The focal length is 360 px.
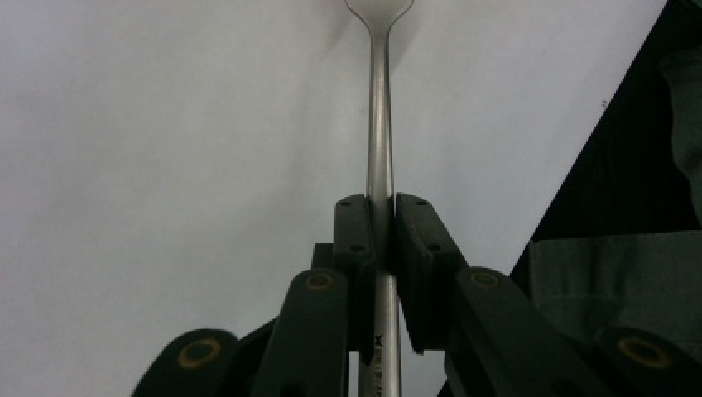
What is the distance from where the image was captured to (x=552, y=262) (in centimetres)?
22.1

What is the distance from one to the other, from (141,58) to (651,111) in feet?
0.957

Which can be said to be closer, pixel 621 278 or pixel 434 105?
pixel 434 105

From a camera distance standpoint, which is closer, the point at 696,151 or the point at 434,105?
the point at 434,105

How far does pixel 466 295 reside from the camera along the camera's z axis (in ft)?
0.201

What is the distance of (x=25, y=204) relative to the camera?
0.118 metres

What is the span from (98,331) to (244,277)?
5.2 cm

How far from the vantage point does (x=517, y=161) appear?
14.9cm

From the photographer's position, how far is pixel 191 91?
12.6 centimetres

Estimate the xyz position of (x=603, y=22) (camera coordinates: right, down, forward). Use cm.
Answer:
(10.9, -7.7, 15.4)

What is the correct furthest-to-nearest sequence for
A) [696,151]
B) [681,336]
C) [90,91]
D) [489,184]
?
[696,151] > [681,336] > [489,184] > [90,91]

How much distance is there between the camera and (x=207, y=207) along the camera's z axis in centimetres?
12.8

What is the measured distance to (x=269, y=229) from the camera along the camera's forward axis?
0.132 metres

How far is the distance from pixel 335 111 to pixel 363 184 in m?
0.029

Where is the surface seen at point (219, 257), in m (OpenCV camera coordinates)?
(-0.047, 0.021, 0.129)

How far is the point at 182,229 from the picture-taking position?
127mm

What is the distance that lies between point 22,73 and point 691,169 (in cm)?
33.7
